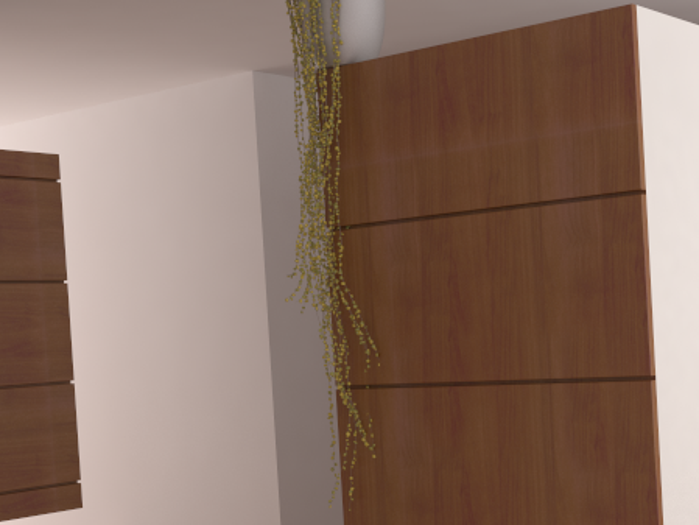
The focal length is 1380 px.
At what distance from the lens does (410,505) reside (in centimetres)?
335

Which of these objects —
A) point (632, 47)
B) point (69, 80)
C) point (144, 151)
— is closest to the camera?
point (632, 47)

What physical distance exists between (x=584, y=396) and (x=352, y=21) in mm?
1109

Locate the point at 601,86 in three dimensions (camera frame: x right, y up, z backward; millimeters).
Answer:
(549, 381, -3015)

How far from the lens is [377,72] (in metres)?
3.42

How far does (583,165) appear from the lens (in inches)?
120

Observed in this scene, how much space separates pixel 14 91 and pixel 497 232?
3.66 meters

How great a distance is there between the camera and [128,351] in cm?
661

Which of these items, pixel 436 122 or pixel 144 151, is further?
pixel 144 151

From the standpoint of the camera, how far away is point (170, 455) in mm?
6424

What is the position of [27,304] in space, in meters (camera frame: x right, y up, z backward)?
(-1.06, -0.14, -4.63)

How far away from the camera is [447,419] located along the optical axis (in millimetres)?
3275

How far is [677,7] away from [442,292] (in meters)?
2.43

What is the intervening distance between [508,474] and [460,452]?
0.14 meters

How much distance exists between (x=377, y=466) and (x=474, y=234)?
0.64 metres

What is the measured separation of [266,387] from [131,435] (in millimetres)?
926

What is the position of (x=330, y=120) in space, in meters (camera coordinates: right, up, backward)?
(-0.04, 0.35, -3.44)

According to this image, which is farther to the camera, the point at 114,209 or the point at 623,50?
the point at 114,209

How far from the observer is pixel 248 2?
16.0ft

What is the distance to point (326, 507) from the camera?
621cm

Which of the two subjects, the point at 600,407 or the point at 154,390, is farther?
the point at 154,390

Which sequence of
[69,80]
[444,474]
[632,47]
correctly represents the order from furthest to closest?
1. [69,80]
2. [444,474]
3. [632,47]

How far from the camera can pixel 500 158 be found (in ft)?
10.4
